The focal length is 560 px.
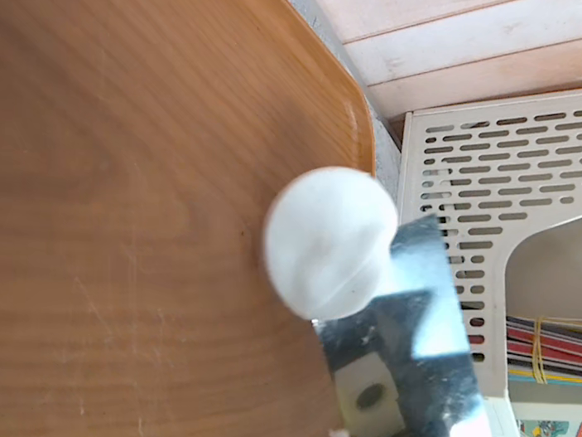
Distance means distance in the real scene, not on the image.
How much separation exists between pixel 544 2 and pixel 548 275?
18.8cm

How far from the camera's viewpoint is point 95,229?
0.564ft

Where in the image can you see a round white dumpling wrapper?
(328, 241)

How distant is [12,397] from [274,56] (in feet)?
0.596

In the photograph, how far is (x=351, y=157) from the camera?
36.1 centimetres

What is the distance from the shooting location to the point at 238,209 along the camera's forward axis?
0.242 m

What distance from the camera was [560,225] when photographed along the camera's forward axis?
0.419 m

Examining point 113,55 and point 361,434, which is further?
point 361,434

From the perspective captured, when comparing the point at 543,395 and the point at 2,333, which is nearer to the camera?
the point at 2,333

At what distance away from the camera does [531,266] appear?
0.418 meters

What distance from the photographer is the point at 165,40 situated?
0.202 m

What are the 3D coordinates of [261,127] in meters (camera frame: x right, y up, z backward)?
(-0.013, 0.041, -0.260)

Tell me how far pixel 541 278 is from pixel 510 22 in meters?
0.181

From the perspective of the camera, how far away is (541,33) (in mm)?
399

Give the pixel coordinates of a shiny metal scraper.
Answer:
(422, 379)

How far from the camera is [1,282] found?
145 mm

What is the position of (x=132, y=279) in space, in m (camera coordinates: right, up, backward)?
(-0.048, -0.017, -0.184)

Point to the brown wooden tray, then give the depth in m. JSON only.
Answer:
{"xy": [9, 180], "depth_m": 0.147}

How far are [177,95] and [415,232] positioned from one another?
4.11 inches
